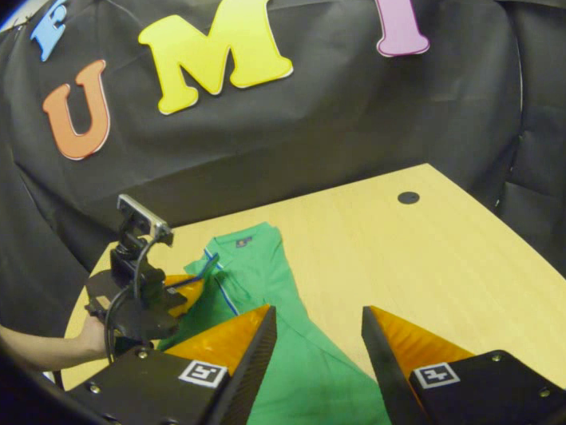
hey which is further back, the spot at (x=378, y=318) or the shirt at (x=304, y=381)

The shirt at (x=304, y=381).

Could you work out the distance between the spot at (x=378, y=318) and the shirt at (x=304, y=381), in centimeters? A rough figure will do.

24 cm.

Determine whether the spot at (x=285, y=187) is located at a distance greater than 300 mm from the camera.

Yes.

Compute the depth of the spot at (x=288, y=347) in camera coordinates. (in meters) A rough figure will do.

0.33 m.

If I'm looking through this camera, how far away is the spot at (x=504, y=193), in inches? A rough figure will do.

27 in.

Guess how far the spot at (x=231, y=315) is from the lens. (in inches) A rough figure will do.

16 in.

